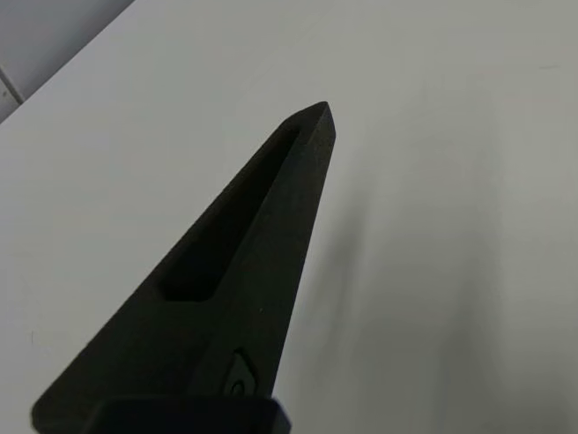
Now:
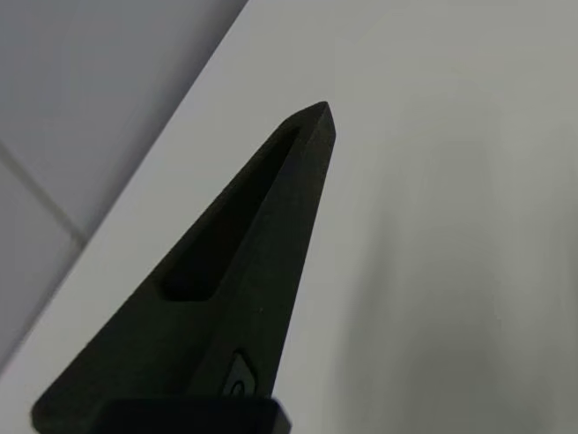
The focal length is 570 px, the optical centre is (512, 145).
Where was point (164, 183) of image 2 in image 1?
[121, 55]
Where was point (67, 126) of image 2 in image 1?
out of view
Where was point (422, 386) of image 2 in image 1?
[394, 278]
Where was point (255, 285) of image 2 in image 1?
on the gripper
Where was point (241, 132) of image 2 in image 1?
[216, 17]
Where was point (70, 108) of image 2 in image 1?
out of view
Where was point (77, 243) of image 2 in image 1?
[9, 104]
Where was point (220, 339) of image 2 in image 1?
on the gripper
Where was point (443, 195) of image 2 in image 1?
[437, 93]
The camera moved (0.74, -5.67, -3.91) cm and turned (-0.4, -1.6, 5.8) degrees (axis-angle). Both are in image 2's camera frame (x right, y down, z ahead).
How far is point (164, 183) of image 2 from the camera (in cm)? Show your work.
In image 1: (121, 55)
Lens distortion: small
With the camera's turn undone = (121, 55) rotated by (0.4, 1.6, -5.8) degrees = (137, 91)
Disparity in y = 91 - 183 = -92 px
Pixels from centre = 91 - 145 = -54 px
Depth = (focal length * move down - pixels from centre * move ahead) / disparity = (570 * (-5.67) - (-54) * (-3.91)) / (-92) = (-3231.9 - 211.14) / (-92) = -3443.04 / (-92) = 37.4 cm
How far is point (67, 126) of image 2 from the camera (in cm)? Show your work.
In image 1: out of view, so can't triangulate
Estimated depth ~ 33.9 cm
